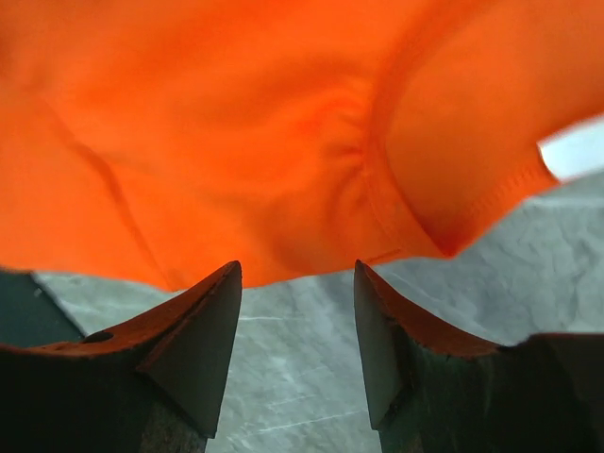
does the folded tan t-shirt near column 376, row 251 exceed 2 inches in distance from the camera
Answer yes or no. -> The camera can't see the folded tan t-shirt from here.
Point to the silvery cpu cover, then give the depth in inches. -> The camera can't see the silvery cpu cover from here.
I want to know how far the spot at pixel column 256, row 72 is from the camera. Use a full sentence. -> Looking through the camera, the spot at pixel column 256, row 72 is about 5.5 inches away.
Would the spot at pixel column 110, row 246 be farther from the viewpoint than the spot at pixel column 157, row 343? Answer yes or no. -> yes
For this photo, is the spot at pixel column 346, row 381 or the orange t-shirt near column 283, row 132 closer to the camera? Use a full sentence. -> Out of the spot at pixel column 346, row 381 and the orange t-shirt near column 283, row 132, closest to the camera is the orange t-shirt near column 283, row 132.
